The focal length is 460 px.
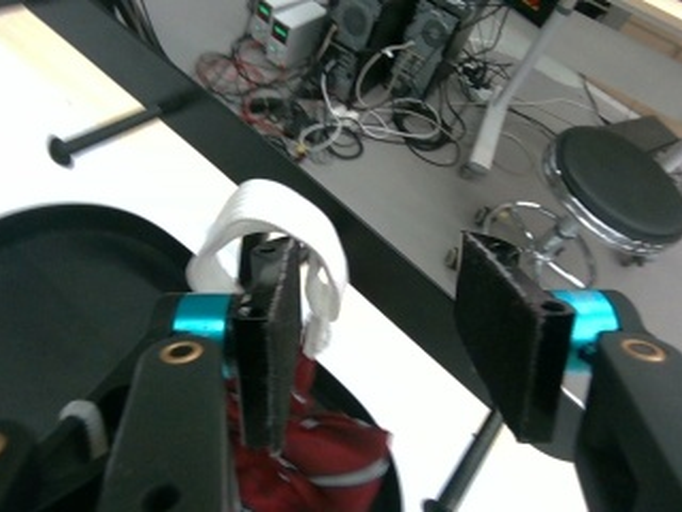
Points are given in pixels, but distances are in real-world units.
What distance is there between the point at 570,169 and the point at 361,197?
1.826 ft

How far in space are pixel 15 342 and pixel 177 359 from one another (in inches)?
10.06

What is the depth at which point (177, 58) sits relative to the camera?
147.2 centimetres

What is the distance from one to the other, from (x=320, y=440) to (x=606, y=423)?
0.215 metres

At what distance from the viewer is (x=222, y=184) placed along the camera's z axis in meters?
0.369

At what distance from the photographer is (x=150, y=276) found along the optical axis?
304 millimetres

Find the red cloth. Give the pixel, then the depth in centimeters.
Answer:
(329, 457), 25.5 centimeters

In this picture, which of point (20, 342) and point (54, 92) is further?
point (54, 92)

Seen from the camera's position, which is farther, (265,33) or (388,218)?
(265,33)

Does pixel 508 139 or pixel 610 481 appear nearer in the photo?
pixel 610 481

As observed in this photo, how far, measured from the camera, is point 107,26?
0.145 metres

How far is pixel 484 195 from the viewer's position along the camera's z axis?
4.829 feet

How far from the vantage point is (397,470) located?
25.5 centimetres

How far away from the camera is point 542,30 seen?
4.594ft

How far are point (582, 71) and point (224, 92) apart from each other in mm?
1149

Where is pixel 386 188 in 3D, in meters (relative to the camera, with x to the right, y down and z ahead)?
(0.133, -0.197, 1.360)

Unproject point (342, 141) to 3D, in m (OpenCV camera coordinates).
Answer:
(0.003, -0.348, 1.416)

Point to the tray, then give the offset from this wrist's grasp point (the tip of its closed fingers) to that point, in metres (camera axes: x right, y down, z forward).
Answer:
[18,310], offset (-0.198, 0.026, 0.156)

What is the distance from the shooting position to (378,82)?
5.279 ft
